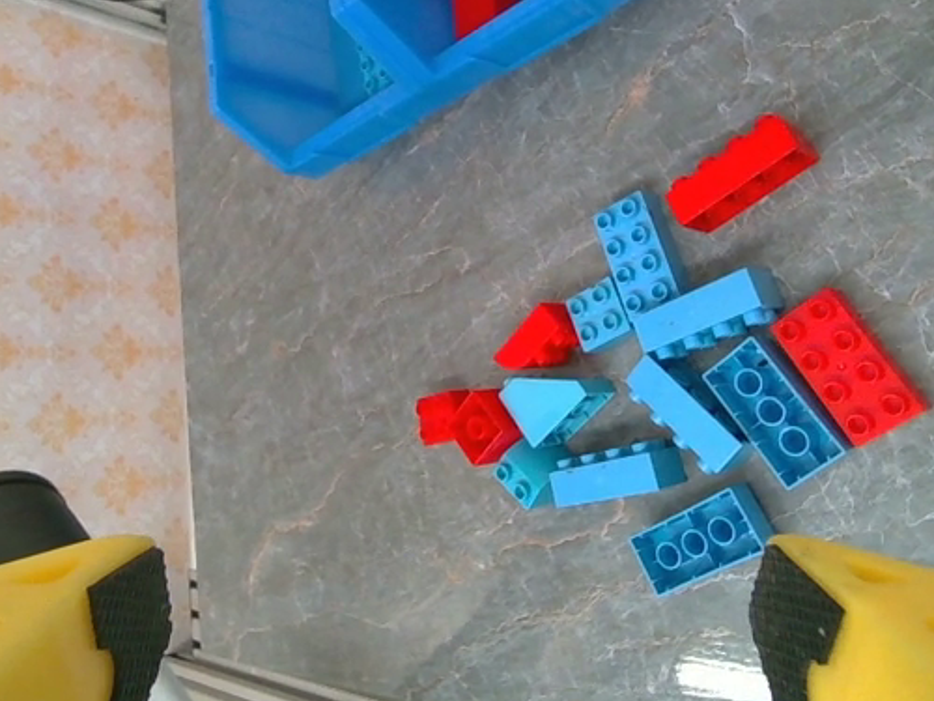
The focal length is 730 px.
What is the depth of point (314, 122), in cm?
56.5
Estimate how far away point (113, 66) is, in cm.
84.2
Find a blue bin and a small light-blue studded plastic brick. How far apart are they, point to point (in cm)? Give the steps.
Blue bin: at (333, 51), depth ≈ 59.7 cm
Small light-blue studded plastic brick: at (723, 531), depth ≈ 34.8 cm
Difference across the image ≈ 38.7 cm
Depth difference = 59.7 - 34.8 = 24.9 cm
Total distance = √(difference across the image² + depth difference²) = √(38.7² + 24.9²) = 46.0 cm
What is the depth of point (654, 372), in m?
0.36
